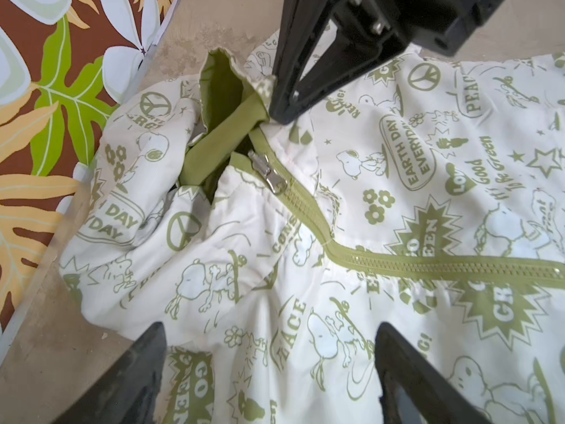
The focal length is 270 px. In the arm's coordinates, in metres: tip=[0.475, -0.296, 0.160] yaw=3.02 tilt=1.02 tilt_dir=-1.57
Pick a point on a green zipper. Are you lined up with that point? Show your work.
Green zipper: pixel (514, 272)
Where the gripper would land if lowered vertically: (300, 347)
Error right in the picture ≈ 0.149 m
Error up in the picture ≈ 0.041 m
Picture right, in the arm's axes = (cos(yaw), sin(yaw)) = (cos(3.02), sin(3.02)) = (-0.993, 0.121)
Picture up, in the arm's axes = (-sin(yaw), cos(yaw)) = (-0.121, -0.993)
Move = error right · picture right + error up · picture up = 0.149 · (-0.993, 0.121) + 0.041 · (-0.121, -0.993) = (-0.153, -0.023) m
Target = tip + move = (0.475, -0.296) + (-0.153, -0.023) = (0.322, -0.319) m
Length of the move = √((-0.153)² + (-0.023)²) = 0.155 m
Lined up (within 0.02 m)? 0.155 ≥ 0.02, so no
